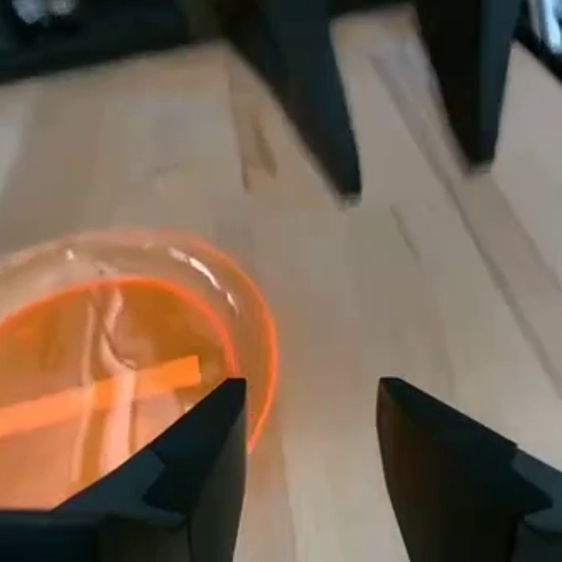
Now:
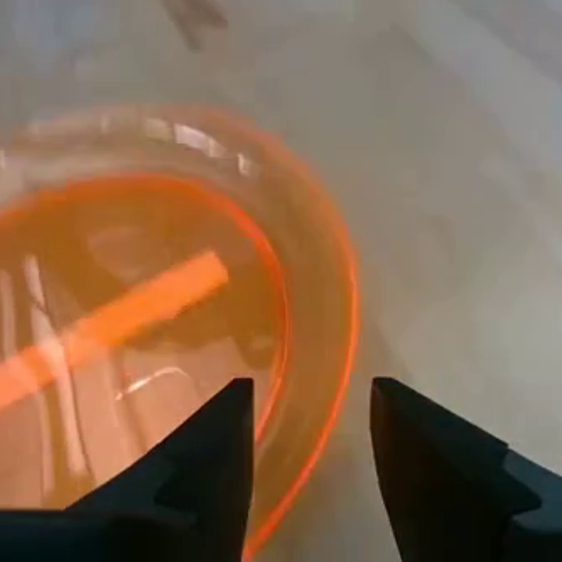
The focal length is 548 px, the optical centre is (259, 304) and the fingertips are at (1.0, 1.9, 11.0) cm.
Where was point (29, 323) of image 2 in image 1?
[66, 375]
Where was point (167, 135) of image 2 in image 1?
[187, 263]
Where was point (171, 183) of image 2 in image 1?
[186, 295]
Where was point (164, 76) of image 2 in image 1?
[213, 209]
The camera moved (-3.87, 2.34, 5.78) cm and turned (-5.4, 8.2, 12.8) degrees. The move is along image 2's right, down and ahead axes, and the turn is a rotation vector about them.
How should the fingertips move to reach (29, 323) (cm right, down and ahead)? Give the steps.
Same point in image 1: (66, 375)
Lens distortion: small
Without the rotation = (66, 375) rotated by (5.4, -8.2, -12.8) degrees = (-8, 378)
Parallax in y = 378 - 323 = 55 px
Pixels from centre = 378 - 304 = 74 px
Depth = (focal length * move down - pixels from centre * move ahead) / parallax = (548 * 2.34 - 74 * 5.78) / 55 = (1282.32 - 427.72) / 55 = 854.6 / 55 = 15.5 cm
Right of the camera = (x - centre x) * depth / focal length = (29 - 259) * 15.5 / 548 = -6.5 cm
Down from the camera = (y - centre y) * depth / focal length = (323 - 304) * 15.5 / 548 = 0.5 cm
Offset = (right, down, depth) - fingertips = (-6.5, 0.5, 15.5) - (1.0, 1.9, 11.0) = (-7.5, -1.4, 4.5) cm
If I closed now, would that point be between the fingertips? no
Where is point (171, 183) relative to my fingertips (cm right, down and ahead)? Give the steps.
Same point in image 1: (186, 295)
Lens distortion: small
Without the rotation = (186, 295) rotated by (5.4, -8.2, -12.8) degrees = (98, 268)
Parallax in y = 268 - 183 = 85 px
Pixels from centre = 268 - 304 = -36 px
Depth = (focal length * move down - pixels from centre * move ahead) / parallax = (548 * 2.34 - (-36) * 5.78) / 85 = (1282.32 - (-208.08)) / 85 = 1490.4 / 85 = 17.5 cm
Right of the camera = (x - centre x) * depth / focal length = (171 - 259) * 17.5 / 548 = -2.8 cm
Down from the camera = (y - centre y) * depth / focal length = (183 - 304) * 17.5 / 548 = -3.9 cm
Offset = (right, down, depth) - fingertips = (-2.8, -3.9, 17.5) - (1.0, 1.9, 11.0) = (-3.8, -5.8, 6.5) cm
If I closed now, would that point be between the fingertips? no
